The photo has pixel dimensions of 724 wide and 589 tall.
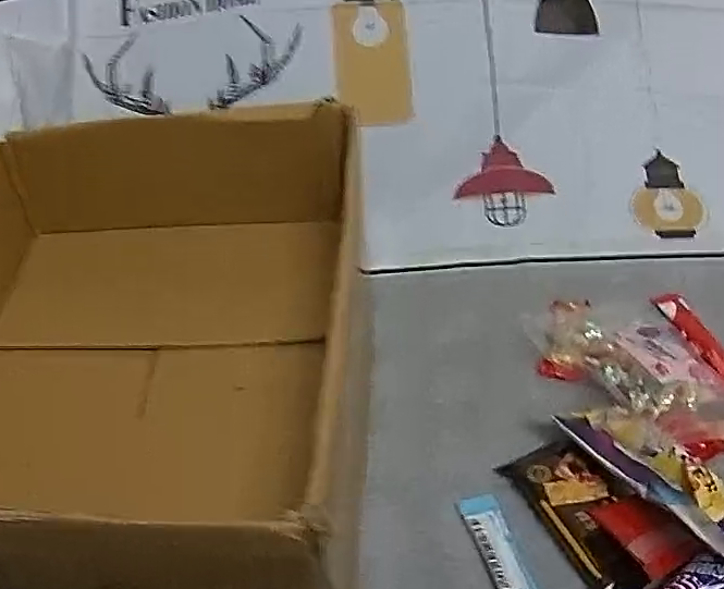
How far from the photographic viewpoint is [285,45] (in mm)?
664

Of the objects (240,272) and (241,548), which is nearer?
(241,548)

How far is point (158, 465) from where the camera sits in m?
0.482

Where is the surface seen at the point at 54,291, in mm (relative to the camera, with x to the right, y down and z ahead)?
(-233, -7, 594)

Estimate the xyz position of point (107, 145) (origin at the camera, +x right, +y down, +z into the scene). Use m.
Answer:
(-0.189, -0.116, 0.588)

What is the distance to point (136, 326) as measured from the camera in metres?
0.564

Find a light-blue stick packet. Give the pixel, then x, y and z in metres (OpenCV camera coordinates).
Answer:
(512, 576), at (0.085, 0.154, 0.426)

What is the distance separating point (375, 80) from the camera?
0.659 meters

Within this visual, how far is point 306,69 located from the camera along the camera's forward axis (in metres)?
0.663

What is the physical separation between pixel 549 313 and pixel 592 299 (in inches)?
1.43

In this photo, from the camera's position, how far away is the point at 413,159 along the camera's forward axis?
656 mm

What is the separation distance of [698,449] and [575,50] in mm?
354

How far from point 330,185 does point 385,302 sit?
0.096m

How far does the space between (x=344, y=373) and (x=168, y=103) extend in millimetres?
366

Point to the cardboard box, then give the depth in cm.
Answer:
[147,381], 53.0 cm

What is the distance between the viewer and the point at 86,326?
56.9cm

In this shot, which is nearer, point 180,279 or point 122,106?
point 180,279

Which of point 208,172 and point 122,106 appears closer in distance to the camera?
point 208,172

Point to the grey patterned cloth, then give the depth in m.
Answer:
[648, 10], 0.652 m

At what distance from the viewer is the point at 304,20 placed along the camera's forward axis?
2.177ft
